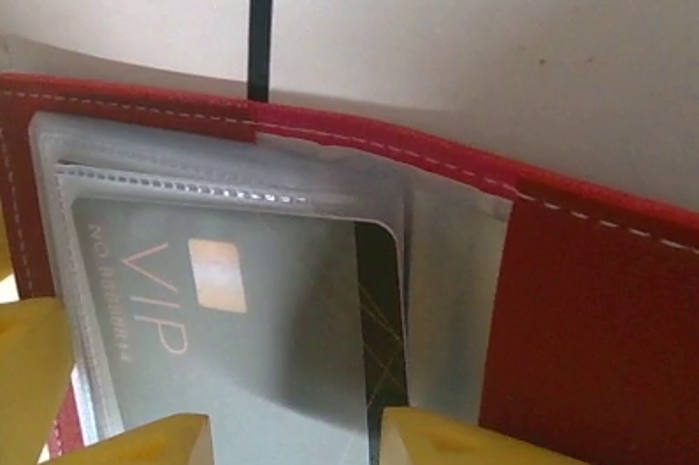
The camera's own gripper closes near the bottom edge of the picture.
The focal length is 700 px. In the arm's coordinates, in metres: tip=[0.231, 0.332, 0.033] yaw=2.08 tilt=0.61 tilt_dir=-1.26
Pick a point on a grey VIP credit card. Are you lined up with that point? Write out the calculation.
Grey VIP credit card: pixel (281, 344)
Spot straight below the gripper: (350, 390)
Error right in the picture ≈ -0.011 m
Error up in the picture ≈ 0.005 m
Picture right, in the arm's axes = (cos(yaw), sin(yaw)) = (cos(2.08), sin(2.08)) = (-0.487, 0.873)
Picture up, in the arm's axes = (-sin(yaw), cos(yaw)) = (-0.873, -0.487)
Move = error right · picture right + error up · picture up = -0.011 · (-0.487, 0.873) + 0.005 · (-0.873, -0.487) = (0.001, -0.012) m
Goal = tip + move = (0.231, 0.332) + (0.001, -0.012) = (0.232, 0.320) m
Distance to move = √(0.001² + (-0.012)²) = 0.012 m
Lined up (within 0.02 m)? 0.012 < 0.02, so yes
